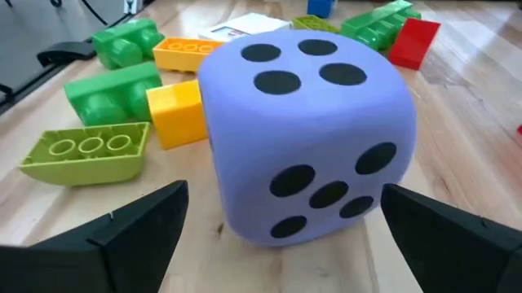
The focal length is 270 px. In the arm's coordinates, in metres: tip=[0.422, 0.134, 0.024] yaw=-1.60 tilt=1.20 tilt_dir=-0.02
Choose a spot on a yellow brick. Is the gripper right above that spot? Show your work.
Yellow brick: pixel (176, 110)
Going straight down, the gripper lands at: (287, 192)
Offset right in the picture ≈ -0.063 m
Offset up in the picture ≈ 0.068 m
Picture right, in the arm's axes = (cos(yaw), sin(yaw)) = (cos(-1.60), sin(-1.60)) = (-0.029, -1.000)
Picture up, in the arm's axes = (-sin(yaw), cos(yaw)) = (1.000, -0.029)
Move = offset right × picture right + offset up × picture up = -0.063 × (-0.029, -1.000) + 0.068 × (1.000, -0.029) = (0.070, 0.061) m
Target = tip + move = (0.422, 0.134) + (0.070, 0.061) = (0.492, 0.195) m
Length of the move = √(0.070² + 0.061²) = 0.093 m
Lined up (within 0.02 m)? 0.093 ≥ 0.02, so no
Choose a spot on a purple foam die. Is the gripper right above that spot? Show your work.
Purple foam die: pixel (306, 129)
Going straight down, the gripper lands at: (287, 192)
Offset right in the picture ≈ 0.004 m
Offset up in the picture ≈ -0.006 m (measured in the arm's xy plane; from this camera angle, the point appears above the landing spot)
Picture right, in the arm's axes = (cos(yaw), sin(yaw)) = (cos(-1.60), sin(-1.60)) = (-0.029, -1.000)
Picture up, in the arm's axes = (-sin(yaw), cos(yaw)) = (1.000, -0.029)
Move = offset right × picture right + offset up × picture up = 0.004 × (-0.029, -1.000) + (-0.006) × (1.000, -0.029) = (-0.006, -0.004) m
Target = tip + move = (0.422, 0.134) + (-0.006, -0.004) = (0.416, 0.130) m
Length of the move = √((-0.006)² + (-0.004)²) = 0.007 m
Lined up (within 0.02 m)? 0.007 < 0.02, so yes
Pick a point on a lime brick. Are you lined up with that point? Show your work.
Lime brick: pixel (81, 150)
Going straight down, the gripper lands at: (287, 192)
Offset right in the picture ≈ -0.114 m
Offset up in the picture ≈ 0.042 m
Picture right, in the arm's axes = (cos(yaw), sin(yaw)) = (cos(-1.60), sin(-1.60)) = (-0.029, -1.000)
Picture up, in the arm's axes = (-sin(yaw), cos(yaw)) = (1.000, -0.029)
Move = offset right × picture right + offset up × picture up = -0.114 × (-0.029, -1.000) + 0.042 × (1.000, -0.029) = (0.045, 0.113) m
Target = tip + move = (0.422, 0.134) + (0.045, 0.113) = (0.467, 0.247) m
Length of the move = √(0.045² + 0.113²) = 0.122 m
Lined up (within 0.02 m)? 0.122 ≥ 0.02, so no
